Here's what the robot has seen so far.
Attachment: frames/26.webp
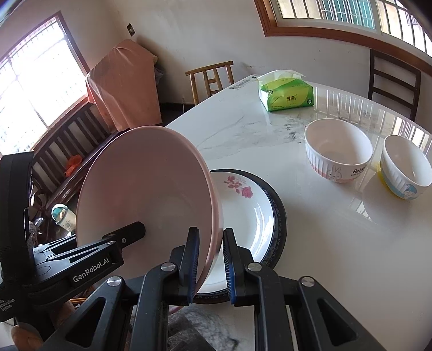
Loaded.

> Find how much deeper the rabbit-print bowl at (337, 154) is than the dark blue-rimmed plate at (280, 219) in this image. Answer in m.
0.070 m behind.
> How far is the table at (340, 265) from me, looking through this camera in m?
Around 0.155 m.
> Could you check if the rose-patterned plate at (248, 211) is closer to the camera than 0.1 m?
Nope
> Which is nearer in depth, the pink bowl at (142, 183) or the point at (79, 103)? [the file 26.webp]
Looks like the pink bowl at (142, 183).
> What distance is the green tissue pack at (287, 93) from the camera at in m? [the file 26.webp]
Roughly 0.376 m from the viewpoint.
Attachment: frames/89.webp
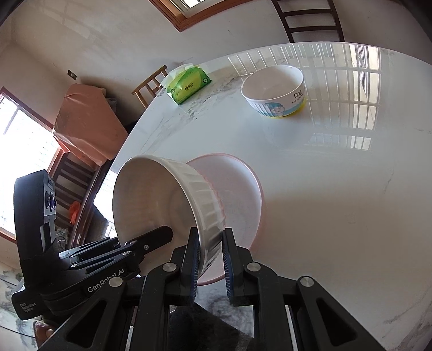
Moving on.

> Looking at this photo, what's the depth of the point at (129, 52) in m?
Close to 1.211 m.
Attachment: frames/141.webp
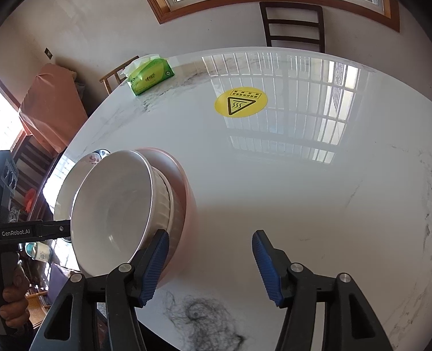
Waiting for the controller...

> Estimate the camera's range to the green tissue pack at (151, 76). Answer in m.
Somewhere near 0.428 m.
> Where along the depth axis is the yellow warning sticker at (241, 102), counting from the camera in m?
It's roughly 0.300 m from the lens.
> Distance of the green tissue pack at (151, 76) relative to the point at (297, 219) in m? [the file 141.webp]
approx 0.501 m
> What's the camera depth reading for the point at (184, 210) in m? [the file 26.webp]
It's roughly 0.163 m from the lens.
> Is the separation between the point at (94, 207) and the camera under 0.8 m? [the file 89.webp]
Nope
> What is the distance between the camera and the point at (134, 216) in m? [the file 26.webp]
I'd estimate 0.173 m.
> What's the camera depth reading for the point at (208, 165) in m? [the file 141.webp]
The depth is 0.241 m.
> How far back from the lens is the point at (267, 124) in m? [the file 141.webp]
It's about 0.254 m away.
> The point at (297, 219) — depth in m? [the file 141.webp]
Estimated at 0.172 m.
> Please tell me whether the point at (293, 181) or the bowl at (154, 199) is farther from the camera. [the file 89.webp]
That's the point at (293, 181).
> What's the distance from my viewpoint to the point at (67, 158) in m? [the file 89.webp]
Its depth is about 2.019 m.
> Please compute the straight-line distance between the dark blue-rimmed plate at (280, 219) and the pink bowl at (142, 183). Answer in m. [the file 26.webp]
I'd say 0.156 m.
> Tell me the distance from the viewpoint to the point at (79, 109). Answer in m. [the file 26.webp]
It's 1.854 m away.
